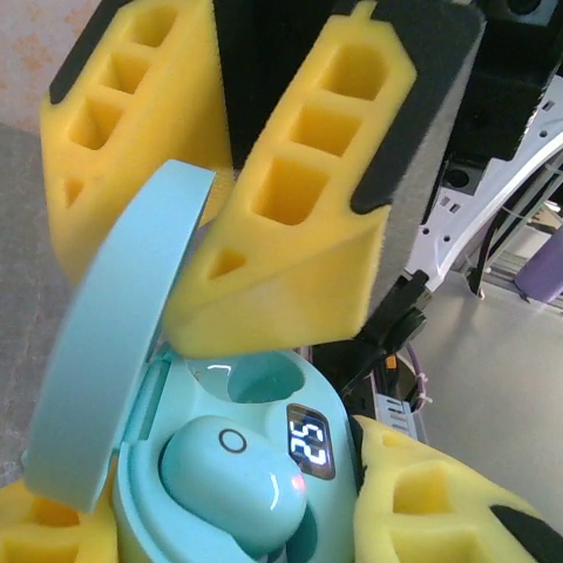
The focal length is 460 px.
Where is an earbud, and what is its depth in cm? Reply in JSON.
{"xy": [223, 472], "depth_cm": 6.0}
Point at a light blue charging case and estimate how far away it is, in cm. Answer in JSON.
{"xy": [114, 399], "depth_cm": 5.4}
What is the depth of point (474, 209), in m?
0.387
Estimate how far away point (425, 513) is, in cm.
6.9
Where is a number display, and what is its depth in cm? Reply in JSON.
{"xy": [310, 442], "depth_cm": 7.7}
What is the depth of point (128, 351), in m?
0.055
